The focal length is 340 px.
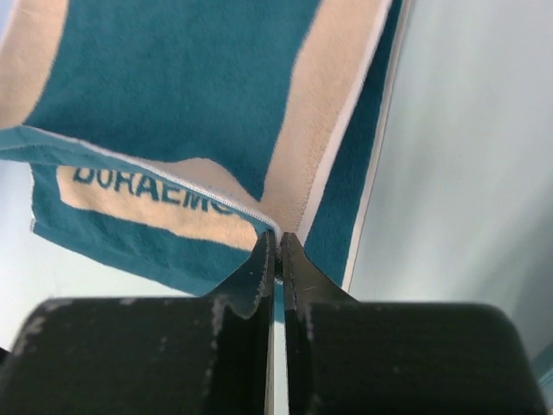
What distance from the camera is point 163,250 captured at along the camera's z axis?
12.48 inches

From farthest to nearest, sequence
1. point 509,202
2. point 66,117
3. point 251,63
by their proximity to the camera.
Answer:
1. point 66,117
2. point 251,63
3. point 509,202

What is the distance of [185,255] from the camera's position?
0.308 m

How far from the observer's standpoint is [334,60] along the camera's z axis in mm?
234

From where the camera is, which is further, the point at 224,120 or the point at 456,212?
the point at 224,120

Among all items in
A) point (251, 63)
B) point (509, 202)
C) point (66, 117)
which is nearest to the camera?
point (509, 202)

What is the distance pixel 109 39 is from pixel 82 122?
0.275 feet

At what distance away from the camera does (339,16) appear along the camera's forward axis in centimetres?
23.3

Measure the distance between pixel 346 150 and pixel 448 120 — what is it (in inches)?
2.76

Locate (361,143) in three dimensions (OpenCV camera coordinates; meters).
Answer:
(0.065, -0.045, 0.242)

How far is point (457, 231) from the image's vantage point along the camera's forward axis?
225mm

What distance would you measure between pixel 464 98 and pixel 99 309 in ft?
0.814

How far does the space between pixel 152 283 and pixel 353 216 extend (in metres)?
0.205

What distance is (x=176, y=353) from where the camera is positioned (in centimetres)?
3.2

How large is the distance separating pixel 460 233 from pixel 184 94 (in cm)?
24.4

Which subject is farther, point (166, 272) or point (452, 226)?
point (166, 272)

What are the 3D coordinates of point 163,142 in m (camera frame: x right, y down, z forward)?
(-0.095, -0.056, 0.299)

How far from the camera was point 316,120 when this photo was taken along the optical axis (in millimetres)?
239

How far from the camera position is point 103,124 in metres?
0.325

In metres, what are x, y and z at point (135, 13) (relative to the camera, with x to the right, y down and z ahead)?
(-0.123, -0.175, 0.305)

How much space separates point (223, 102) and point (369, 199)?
0.141 metres

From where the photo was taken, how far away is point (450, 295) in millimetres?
229
